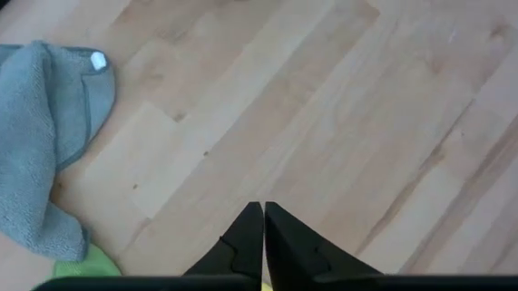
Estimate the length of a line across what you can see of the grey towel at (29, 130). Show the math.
Real size ≈ 21.4 cm
Edge pixels: (27, 45), (32, 251)
Size in the image = √((32 - 27)² + (251 - 45)²) = 206 px
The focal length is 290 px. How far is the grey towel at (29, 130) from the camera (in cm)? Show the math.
Distance from the camera = focal length · real size / size in the image = 290 · 21.4 / 206 = 30.1 cm
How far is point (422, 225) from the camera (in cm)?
31.1
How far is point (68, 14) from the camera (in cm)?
34.4
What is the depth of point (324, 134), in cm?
32.4
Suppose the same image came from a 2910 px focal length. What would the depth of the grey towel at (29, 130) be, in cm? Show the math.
Distance from the camera = focal length · real size / size in the image = 2910 · 21.4 / 206 = 302.3 cm
